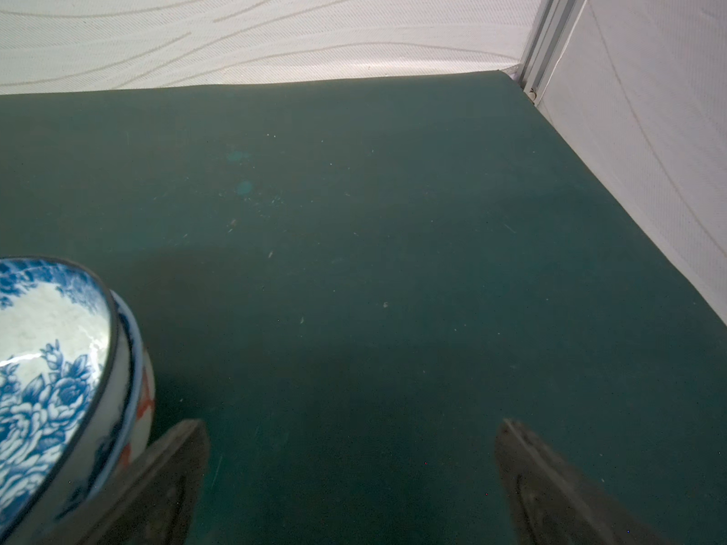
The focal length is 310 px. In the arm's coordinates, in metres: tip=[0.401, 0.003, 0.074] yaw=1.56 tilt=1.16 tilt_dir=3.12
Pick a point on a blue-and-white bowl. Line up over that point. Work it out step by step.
Blue-and-white bowl: pixel (15, 358)
Spot straight below the gripper: (347, 479)
Offset right in the image ≈ -0.149 m
Offset up in the image ≈ 0.037 m
Image right, in the arm's axes = (cos(yaw), sin(yaw)) = (cos(1.56), sin(1.56)) = (0.011, 1.000)
Image up, in the arm's axes = (-sin(yaw), cos(yaw)) = (-1.000, 0.011)
Move = offset right × image right + offset up × image up = -0.149 × (0.011, 1.000) + 0.037 × (-1.000, 0.011) = (-0.039, -0.149) m
Target = tip + move = (0.401, 0.003) + (-0.039, -0.149) = (0.362, -0.146) m
Distance to move = √((-0.039)² + (-0.149)²) = 0.154 m
Lined up before moving (within 0.02 m)? 0.154 ≥ 0.02, so no
